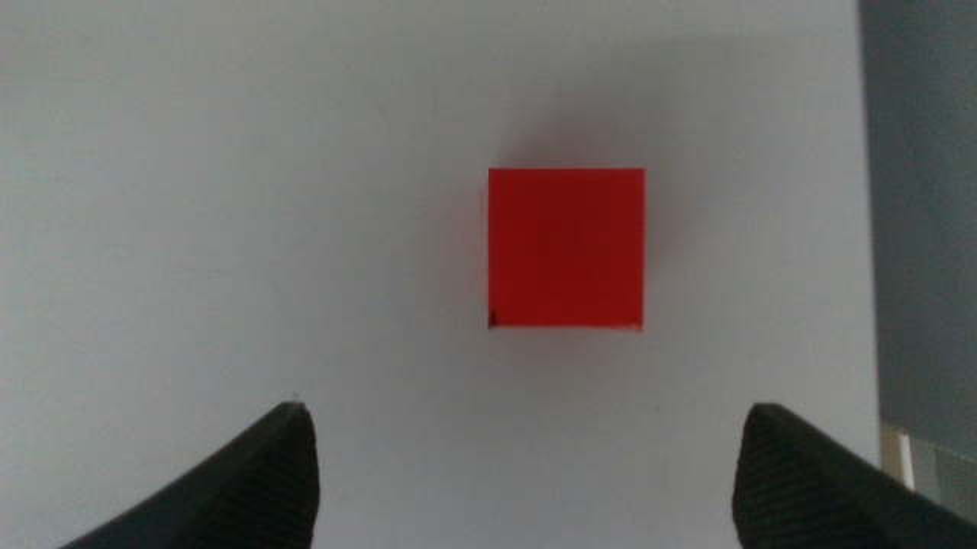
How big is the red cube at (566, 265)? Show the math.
Physical size: about 4.8 cm
Edges: (566, 170), (566, 325)
Size in pixels = 325 - 170 = 155 px
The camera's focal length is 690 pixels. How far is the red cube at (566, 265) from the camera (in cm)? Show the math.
Depth = focal length * physical size / size in pixels = 690 * 4.8 / 155 = 21.4 cm
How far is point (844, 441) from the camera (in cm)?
27.3
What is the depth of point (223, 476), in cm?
8.9
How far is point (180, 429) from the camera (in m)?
0.27
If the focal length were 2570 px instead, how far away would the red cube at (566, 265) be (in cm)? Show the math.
Depth = focal length * physical size / size in pixels = 2570 * 4.8 / 155 = 79.6 cm
